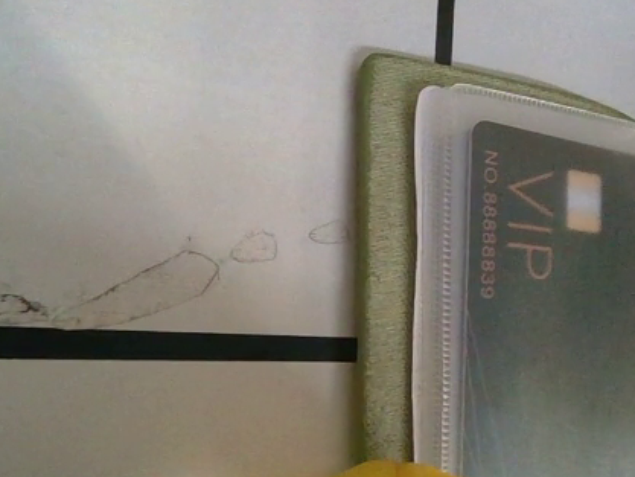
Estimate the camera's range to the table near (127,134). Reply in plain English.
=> The camera is separated from the table near (127,134) by 8.5 centimetres.
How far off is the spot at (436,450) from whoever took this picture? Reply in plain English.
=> Judging by eye, the spot at (436,450) is 9.2 centimetres from the camera.
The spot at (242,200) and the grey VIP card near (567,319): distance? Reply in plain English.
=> The straight-line distance between the spot at (242,200) and the grey VIP card near (567,319) is 6.0 centimetres.
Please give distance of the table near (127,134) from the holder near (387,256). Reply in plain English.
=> distance from the table near (127,134) to the holder near (387,256) is roughly 4.3 centimetres
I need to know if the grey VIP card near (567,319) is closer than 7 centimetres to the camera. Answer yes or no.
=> No
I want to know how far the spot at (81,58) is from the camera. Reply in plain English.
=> The camera's distance to the spot at (81,58) comes out to 8.3 centimetres.
